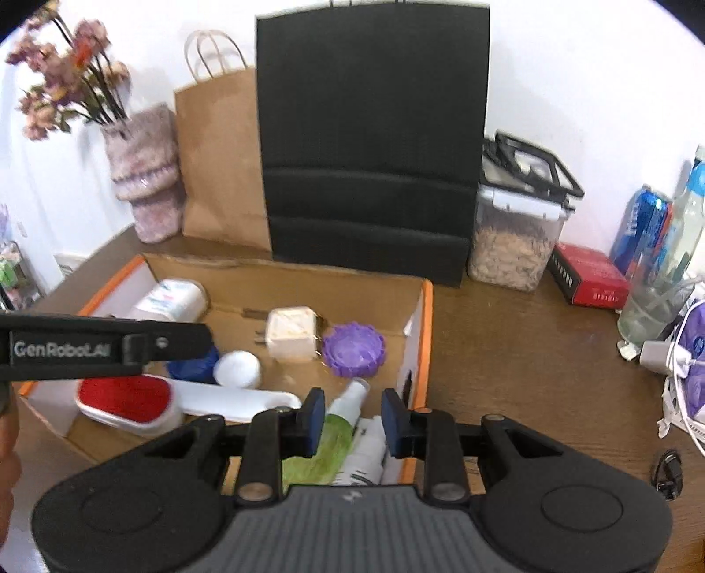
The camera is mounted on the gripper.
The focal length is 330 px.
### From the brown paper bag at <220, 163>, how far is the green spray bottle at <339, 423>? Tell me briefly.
About 398mm apart.

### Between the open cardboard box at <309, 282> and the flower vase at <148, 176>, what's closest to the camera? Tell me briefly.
The open cardboard box is closest.

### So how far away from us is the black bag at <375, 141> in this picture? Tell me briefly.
305mm, roughly.

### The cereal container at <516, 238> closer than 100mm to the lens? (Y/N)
N

